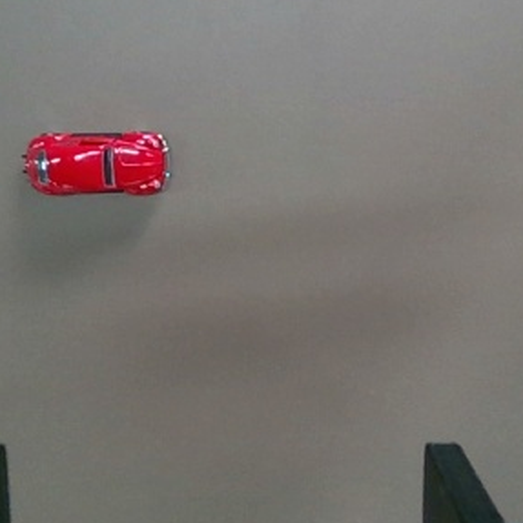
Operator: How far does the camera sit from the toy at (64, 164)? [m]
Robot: 0.501 meters
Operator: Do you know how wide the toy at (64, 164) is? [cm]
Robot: 4.2 centimeters
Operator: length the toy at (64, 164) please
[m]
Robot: 0.103 meters
